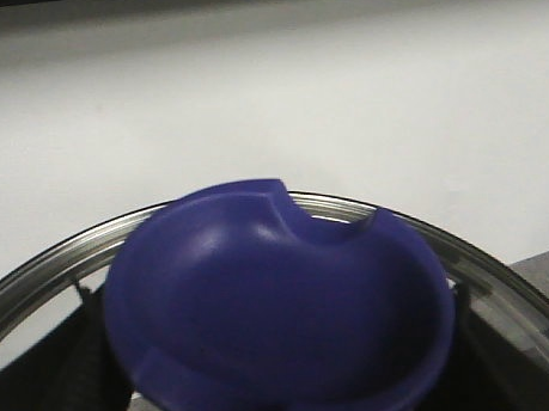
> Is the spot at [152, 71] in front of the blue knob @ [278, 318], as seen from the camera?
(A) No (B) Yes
A
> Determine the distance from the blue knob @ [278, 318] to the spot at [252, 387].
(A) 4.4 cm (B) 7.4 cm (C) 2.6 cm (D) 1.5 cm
D
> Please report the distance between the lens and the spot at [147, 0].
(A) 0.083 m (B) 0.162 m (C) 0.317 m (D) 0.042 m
C
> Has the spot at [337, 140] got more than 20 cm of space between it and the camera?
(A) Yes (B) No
A
